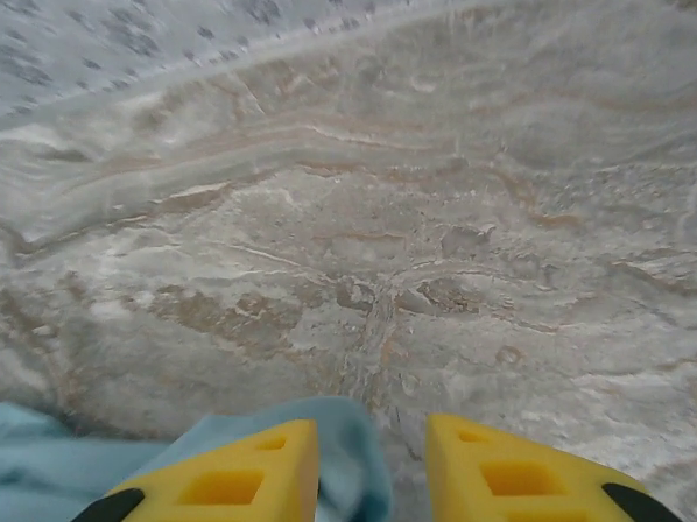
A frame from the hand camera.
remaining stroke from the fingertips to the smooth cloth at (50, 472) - 0.132 metres
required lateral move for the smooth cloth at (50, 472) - Left
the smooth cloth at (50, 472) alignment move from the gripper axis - Left: 0.199 metres; down: 0.166 metres
